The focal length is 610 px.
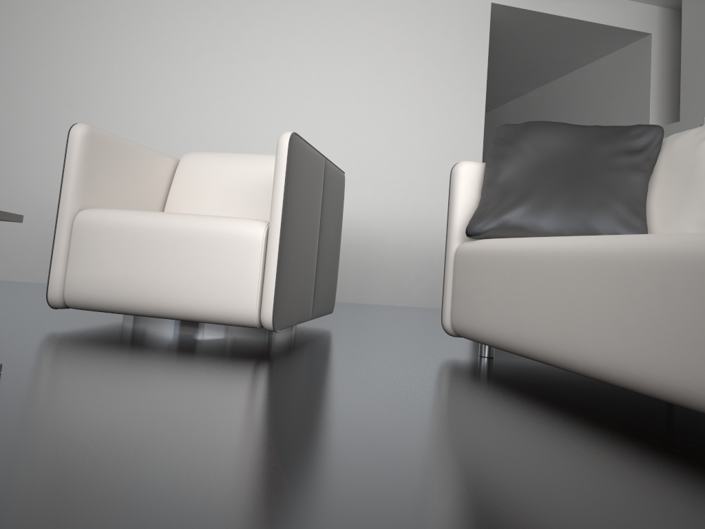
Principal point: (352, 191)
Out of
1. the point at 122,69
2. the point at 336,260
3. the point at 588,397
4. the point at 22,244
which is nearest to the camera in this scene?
the point at 588,397

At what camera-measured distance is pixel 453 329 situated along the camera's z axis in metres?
2.02

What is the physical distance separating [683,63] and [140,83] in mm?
3845

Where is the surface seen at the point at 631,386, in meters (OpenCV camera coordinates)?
(0.57, 0.39, 1.23)

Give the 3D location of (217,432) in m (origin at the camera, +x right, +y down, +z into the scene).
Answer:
(-0.21, 0.37, 0.93)

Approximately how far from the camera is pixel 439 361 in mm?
1816

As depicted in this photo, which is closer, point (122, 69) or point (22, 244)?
point (22, 244)

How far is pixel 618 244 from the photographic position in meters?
1.30

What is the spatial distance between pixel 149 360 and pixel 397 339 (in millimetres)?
1040

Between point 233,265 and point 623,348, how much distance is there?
1.08m

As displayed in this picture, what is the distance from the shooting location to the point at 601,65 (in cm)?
543

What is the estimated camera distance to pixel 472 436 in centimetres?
102

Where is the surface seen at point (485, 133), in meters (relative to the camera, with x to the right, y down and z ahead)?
(1.66, -0.72, 7.61)

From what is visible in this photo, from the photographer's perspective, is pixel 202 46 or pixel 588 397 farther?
pixel 202 46

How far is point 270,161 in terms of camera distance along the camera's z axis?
2.52m

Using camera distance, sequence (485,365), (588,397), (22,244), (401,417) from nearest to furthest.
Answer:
(401,417) < (588,397) < (485,365) < (22,244)

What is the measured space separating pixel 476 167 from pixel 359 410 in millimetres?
1173

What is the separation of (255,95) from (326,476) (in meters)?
3.44

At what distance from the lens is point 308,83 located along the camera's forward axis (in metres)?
4.11

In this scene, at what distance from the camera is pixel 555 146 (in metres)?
2.03

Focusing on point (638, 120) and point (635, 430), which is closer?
point (635, 430)

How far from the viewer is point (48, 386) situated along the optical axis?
3.71ft

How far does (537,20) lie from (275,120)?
2.26 m
